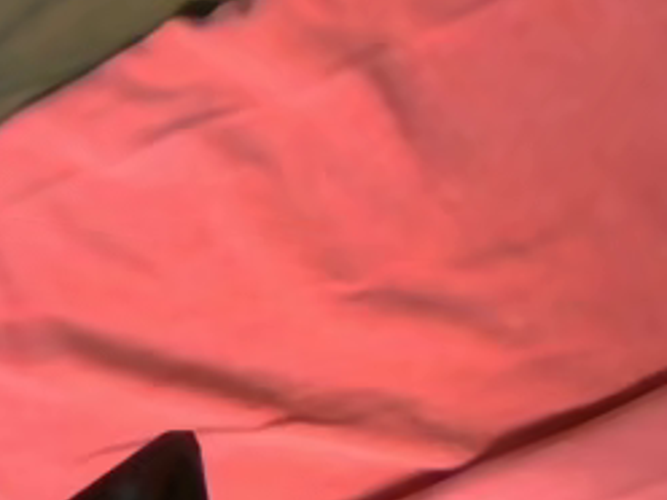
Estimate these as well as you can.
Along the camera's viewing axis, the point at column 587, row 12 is 21 centimetres out.
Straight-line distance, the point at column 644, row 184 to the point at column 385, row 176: 8 centimetres.
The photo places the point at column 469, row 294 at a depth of 25 centimetres.
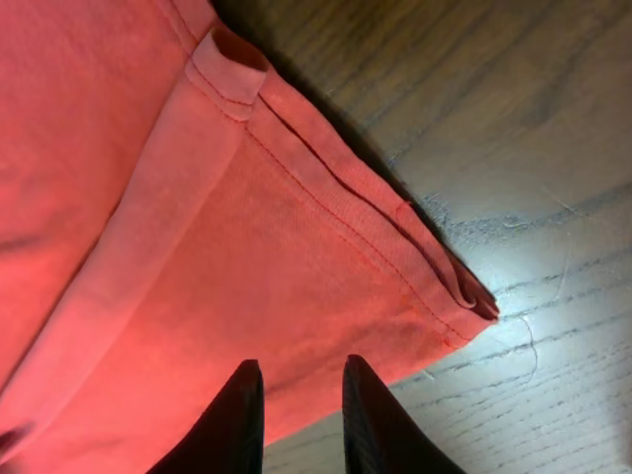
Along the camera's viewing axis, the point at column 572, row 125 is 15 centimetres out.
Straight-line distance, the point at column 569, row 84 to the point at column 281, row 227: 12 centimetres.
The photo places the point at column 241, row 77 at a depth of 16 centimetres.
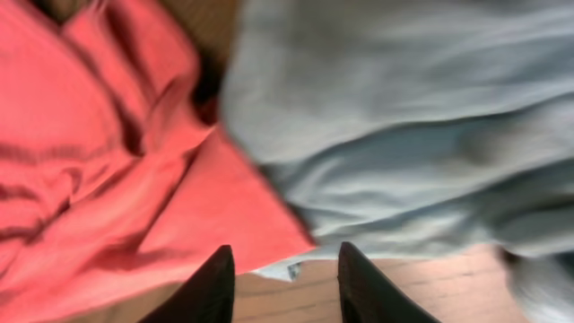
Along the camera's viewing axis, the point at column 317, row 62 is 13 centimetres out.
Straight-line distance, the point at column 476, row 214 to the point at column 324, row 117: 10 centimetres.
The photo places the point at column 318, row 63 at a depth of 13 centimetres.
